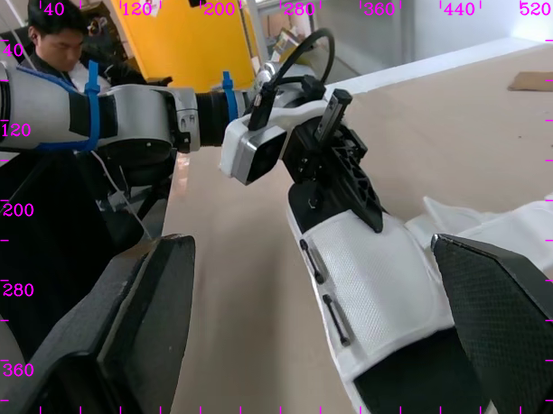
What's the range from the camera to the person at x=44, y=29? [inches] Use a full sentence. The distance from the camera to the person at x=44, y=29 is 42.5 in.
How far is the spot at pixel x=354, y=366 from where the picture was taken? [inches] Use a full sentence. The spot at pixel x=354, y=366 lies at roughly 7.9 in from the camera.
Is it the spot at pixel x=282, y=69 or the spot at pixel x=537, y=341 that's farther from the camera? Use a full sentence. Out of the spot at pixel x=282, y=69 and the spot at pixel x=537, y=341, the one further from the camera is the spot at pixel x=282, y=69.
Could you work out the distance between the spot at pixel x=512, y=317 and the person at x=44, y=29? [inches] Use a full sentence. The person at x=44, y=29 lies at a distance from the spot at pixel x=512, y=317 of about 54.5 in.
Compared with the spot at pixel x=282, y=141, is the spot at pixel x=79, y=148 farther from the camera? Yep.
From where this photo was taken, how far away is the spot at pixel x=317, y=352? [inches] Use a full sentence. The camera sees the spot at pixel x=317, y=352 at a depth of 10.5 in.
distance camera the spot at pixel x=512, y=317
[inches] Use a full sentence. The distance between the lens and the spot at pixel x=512, y=317 is 2.7 in.
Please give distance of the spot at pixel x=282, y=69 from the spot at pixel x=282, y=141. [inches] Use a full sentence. The segment joining the spot at pixel x=282, y=69 and the spot at pixel x=282, y=141 has a length of 2.1 in.
